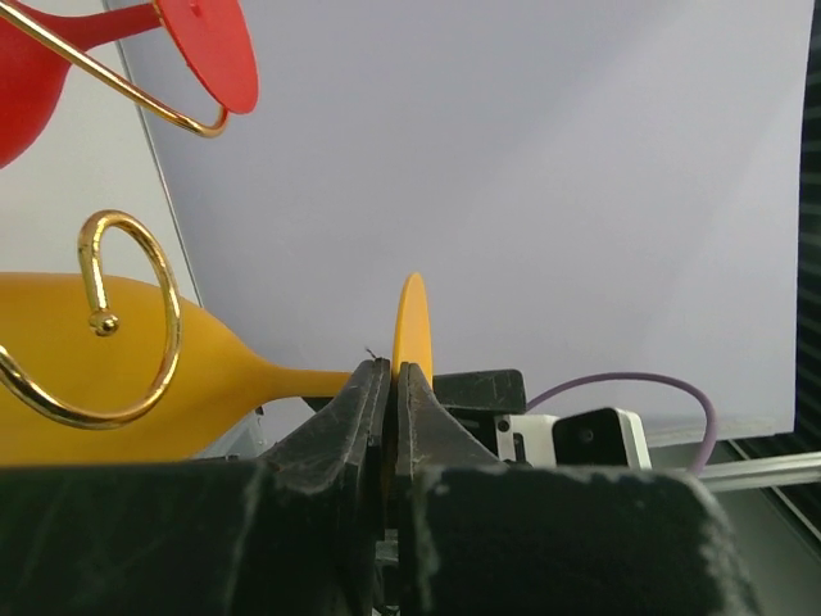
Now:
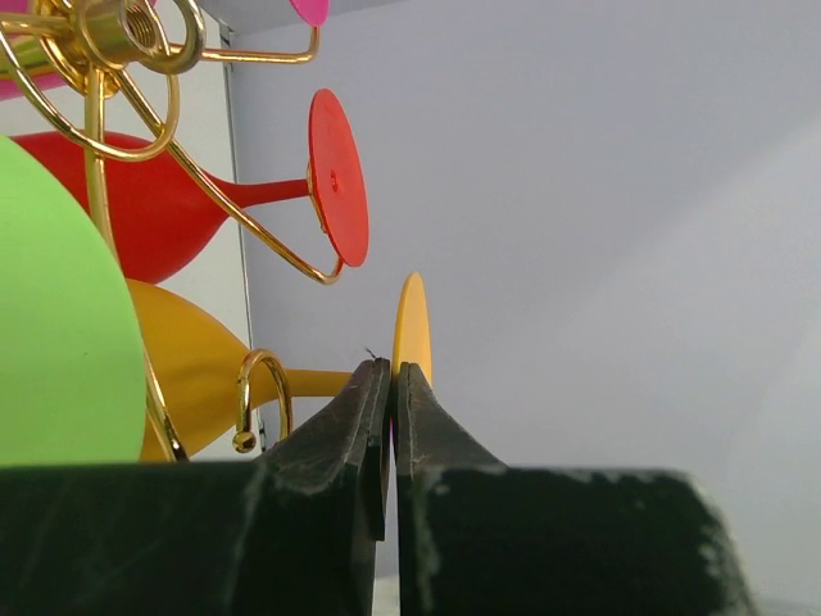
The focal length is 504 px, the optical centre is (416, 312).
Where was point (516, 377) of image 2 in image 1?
[462, 244]
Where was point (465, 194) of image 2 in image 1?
[388, 47]
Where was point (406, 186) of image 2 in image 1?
[321, 43]
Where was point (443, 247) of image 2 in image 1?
[371, 111]
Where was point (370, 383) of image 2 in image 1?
on the gripper
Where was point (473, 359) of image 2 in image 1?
[417, 230]
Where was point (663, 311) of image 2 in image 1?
[604, 158]
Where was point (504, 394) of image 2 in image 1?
[452, 262]
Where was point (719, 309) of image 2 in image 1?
[659, 151]
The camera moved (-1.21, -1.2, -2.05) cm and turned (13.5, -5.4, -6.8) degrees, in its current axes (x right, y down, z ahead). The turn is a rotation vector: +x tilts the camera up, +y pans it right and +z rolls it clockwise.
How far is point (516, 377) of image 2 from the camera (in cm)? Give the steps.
Match in image 1: (462, 244)
Lens distortion: small
Corrected for the turn = (462, 244) rotated by (-13.5, 5.4, 6.8) degrees = (511, 372)
Disparity in x = 511 - 516 = -5 px, too small to triangulate
Depth ≈ 81.7 cm
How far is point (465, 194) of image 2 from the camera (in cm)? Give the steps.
Match in image 1: (388, 47)
Lens distortion: small
Corrected for the turn = (388, 47) rotated by (-13.5, 5.4, 6.8) degrees = (458, 185)
Disparity in y = 185 - 194 = -9 px, too small to triangulate
Depth ≈ 79.4 cm
